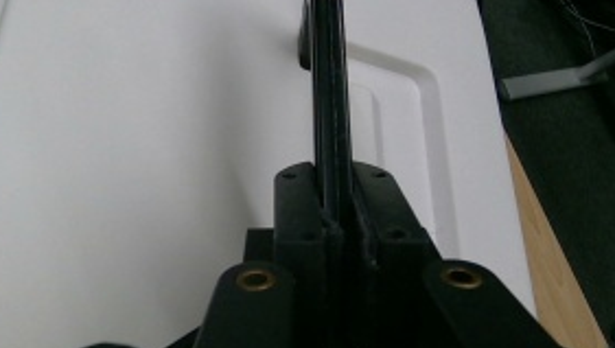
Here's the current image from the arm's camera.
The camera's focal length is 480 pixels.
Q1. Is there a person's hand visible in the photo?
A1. No, there isn't.

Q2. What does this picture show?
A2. It shows a black gripper over a white molded surface, with light wood and a dark floor visible off to the right.

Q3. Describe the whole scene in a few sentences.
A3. A black mechanical gripper with two brass-colored ringed holes reaches up from the bottom of the view over a large, smooth white surface with a recessed outline on its right side. A small dark object is partly hidden behind the gripper's upper end. To the right are a strip of light wood, a dark floor and a grey leg-like support.

Q4. Less than 0.078 metres between the lens and the white rectangular lid near (156,123)?
A4. no

Q5. The surface at (110,189) is how far from the camera, in m?
A5. 0.138

